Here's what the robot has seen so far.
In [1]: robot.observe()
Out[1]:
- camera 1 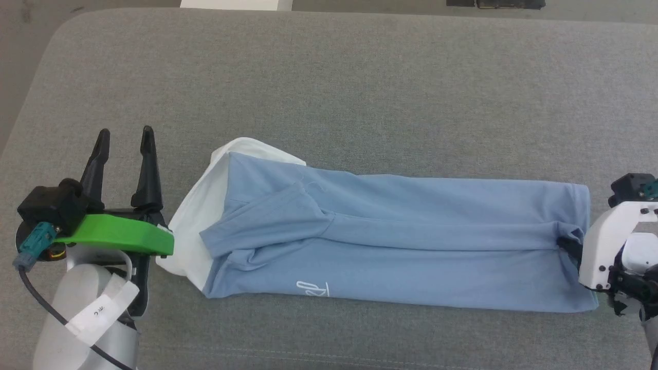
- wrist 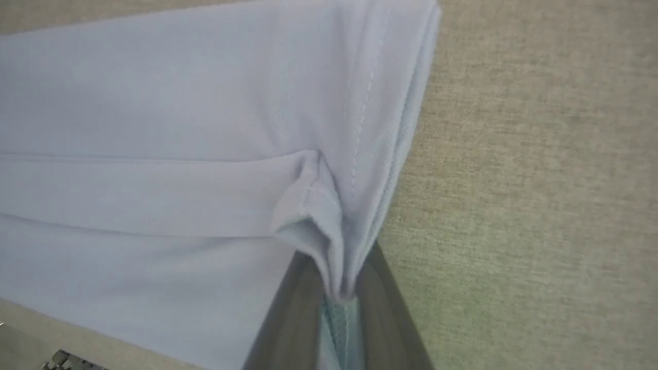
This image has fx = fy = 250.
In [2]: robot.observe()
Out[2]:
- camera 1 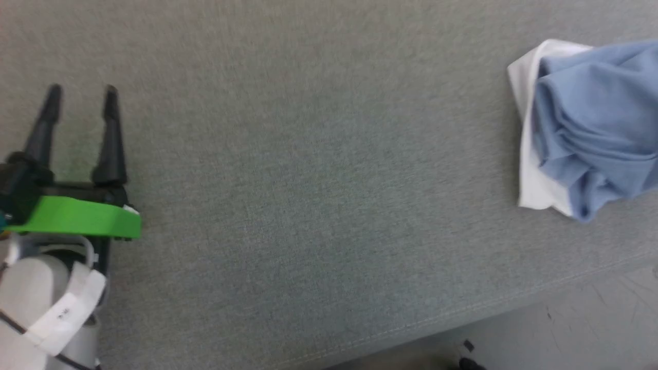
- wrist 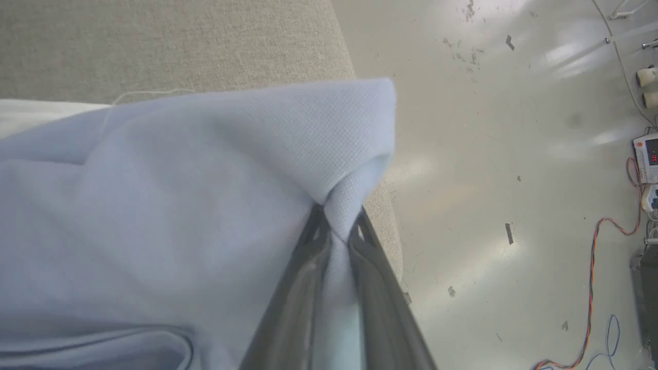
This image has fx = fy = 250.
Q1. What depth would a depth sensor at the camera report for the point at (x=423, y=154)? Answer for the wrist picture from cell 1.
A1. The camera is separated from the point at (x=423, y=154) by 0.091 m.

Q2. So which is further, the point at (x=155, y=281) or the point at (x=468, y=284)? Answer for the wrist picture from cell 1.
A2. Of the two, the point at (x=155, y=281) and the point at (x=468, y=284), the farther is the point at (x=155, y=281).

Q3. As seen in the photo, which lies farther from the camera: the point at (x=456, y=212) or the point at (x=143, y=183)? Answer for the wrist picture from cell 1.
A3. Of the point at (x=456, y=212) and the point at (x=143, y=183), the one farther from the camera is the point at (x=143, y=183).

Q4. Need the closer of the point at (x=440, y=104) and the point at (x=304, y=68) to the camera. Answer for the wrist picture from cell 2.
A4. Of the point at (x=440, y=104) and the point at (x=304, y=68), the shallower in depth is the point at (x=304, y=68).

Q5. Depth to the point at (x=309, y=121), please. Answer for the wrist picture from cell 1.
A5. Measured from the camera, the point at (x=309, y=121) is 0.098 m away.

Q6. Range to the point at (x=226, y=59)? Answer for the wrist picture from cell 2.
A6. The point at (x=226, y=59) is at a depth of 0.177 m.

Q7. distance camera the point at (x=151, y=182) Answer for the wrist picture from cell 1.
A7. The camera is separated from the point at (x=151, y=182) by 0.117 m.

